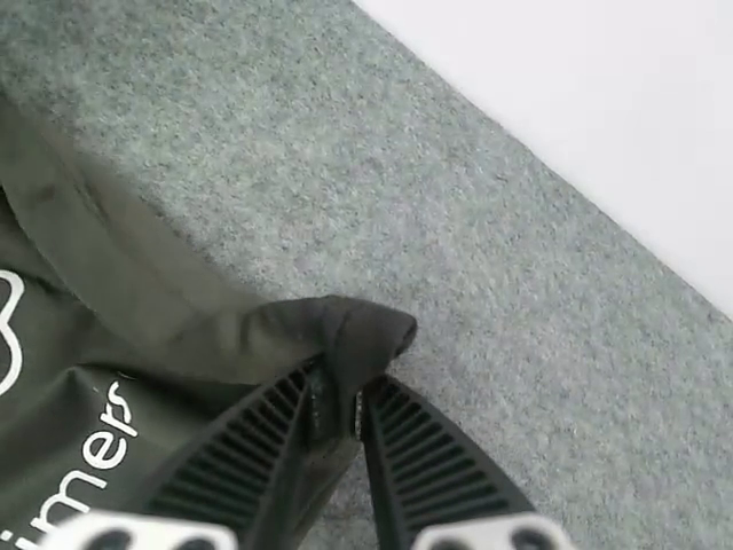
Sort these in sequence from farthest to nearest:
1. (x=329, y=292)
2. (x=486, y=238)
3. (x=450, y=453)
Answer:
(x=486, y=238) > (x=329, y=292) > (x=450, y=453)

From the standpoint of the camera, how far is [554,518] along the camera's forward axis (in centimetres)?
26.4

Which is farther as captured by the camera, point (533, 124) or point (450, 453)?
point (533, 124)

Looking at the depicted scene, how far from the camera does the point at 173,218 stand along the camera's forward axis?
22.5 cm

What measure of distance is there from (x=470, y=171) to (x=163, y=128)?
0.570 feet

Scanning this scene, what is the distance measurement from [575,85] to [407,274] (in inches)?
6.11

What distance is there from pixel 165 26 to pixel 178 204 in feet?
0.306

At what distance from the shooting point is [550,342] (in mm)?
300

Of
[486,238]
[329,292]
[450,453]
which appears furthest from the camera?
[486,238]

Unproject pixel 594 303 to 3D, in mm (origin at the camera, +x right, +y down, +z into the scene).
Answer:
(146, 20, 327)

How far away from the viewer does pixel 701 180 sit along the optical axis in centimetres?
32.4

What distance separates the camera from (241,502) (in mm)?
84

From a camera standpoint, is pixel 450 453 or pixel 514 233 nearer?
pixel 450 453

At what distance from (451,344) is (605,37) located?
0.184 m

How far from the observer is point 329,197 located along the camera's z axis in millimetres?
263

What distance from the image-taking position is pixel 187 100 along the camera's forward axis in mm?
245

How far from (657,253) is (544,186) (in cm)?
10.4

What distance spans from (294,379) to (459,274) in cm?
18.0

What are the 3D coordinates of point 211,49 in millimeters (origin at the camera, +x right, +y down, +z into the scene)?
(-75, -109, 259)

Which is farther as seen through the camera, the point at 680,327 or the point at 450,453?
the point at 680,327

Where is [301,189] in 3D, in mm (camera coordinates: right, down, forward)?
(-30, -40, 257)

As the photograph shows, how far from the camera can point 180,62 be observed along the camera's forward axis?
24.9 centimetres

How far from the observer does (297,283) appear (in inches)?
9.47
